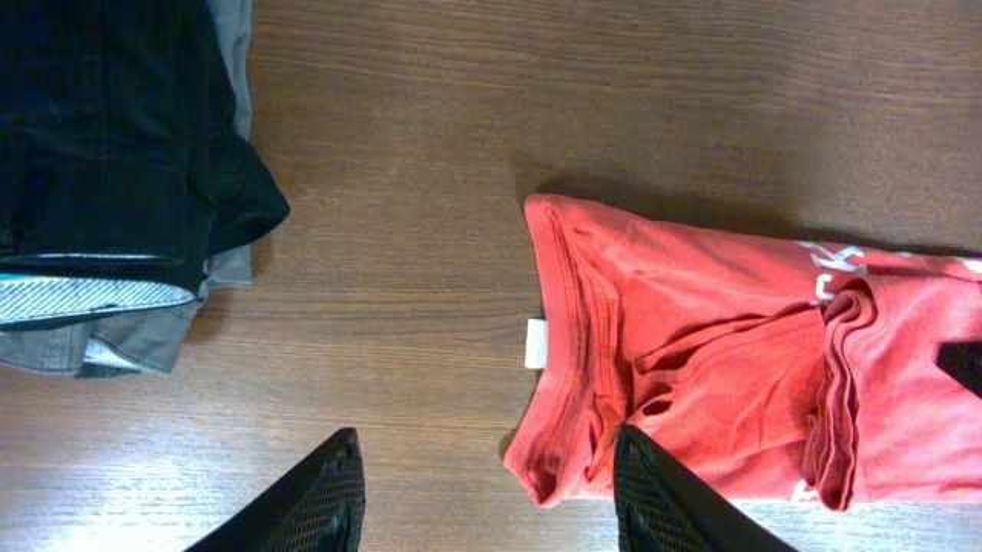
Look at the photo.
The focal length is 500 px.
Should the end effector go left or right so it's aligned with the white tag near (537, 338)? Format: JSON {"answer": "right"}
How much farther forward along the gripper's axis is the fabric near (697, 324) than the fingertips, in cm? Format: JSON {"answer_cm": 21.5}
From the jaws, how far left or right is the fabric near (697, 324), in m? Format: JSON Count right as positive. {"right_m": 0.137}
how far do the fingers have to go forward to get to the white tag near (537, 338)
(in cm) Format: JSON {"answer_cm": 21.9}
